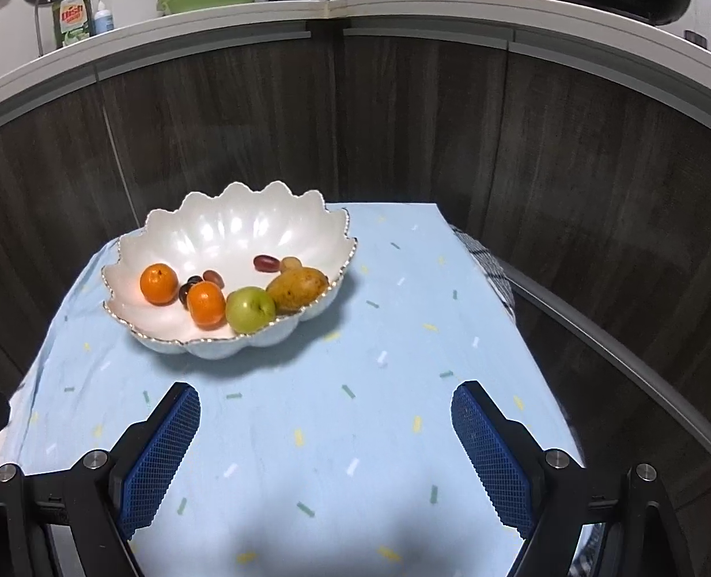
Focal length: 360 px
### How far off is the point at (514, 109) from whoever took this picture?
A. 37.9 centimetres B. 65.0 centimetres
A. 37.9 centimetres

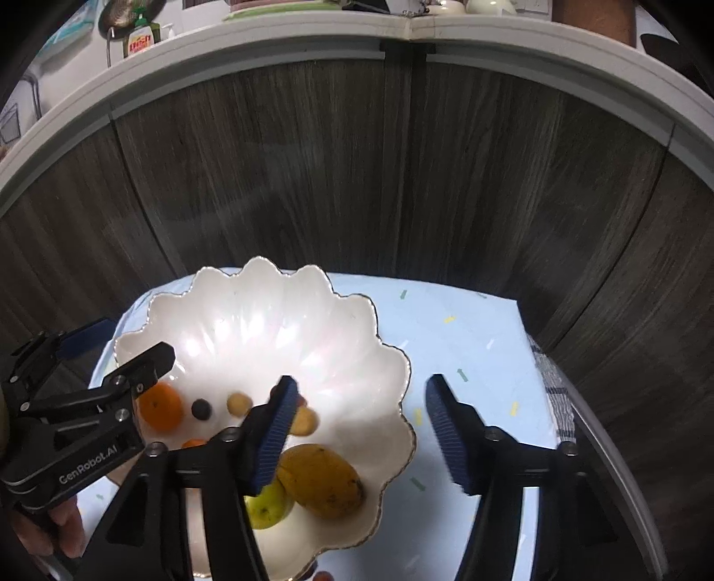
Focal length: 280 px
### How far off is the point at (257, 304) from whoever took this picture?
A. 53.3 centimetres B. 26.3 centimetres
B. 26.3 centimetres

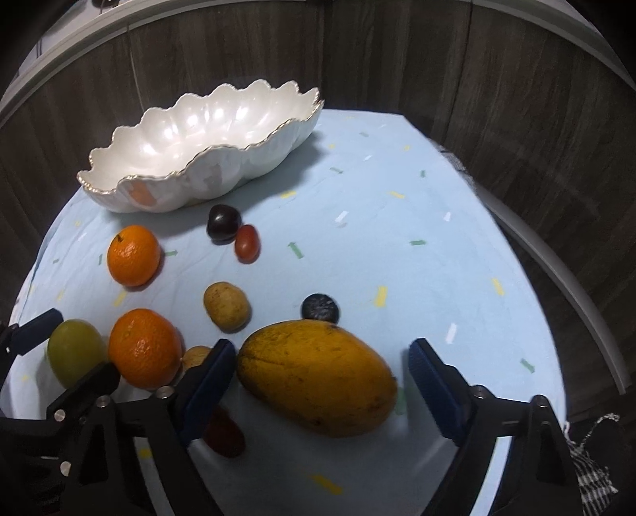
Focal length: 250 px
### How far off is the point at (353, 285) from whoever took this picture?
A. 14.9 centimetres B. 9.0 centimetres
A. 14.9 centimetres

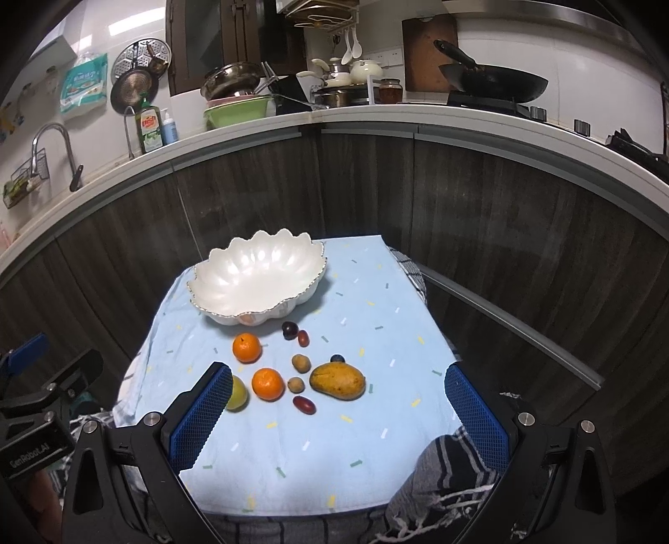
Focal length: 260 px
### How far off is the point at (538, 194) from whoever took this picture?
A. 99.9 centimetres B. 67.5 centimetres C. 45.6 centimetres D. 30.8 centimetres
D. 30.8 centimetres

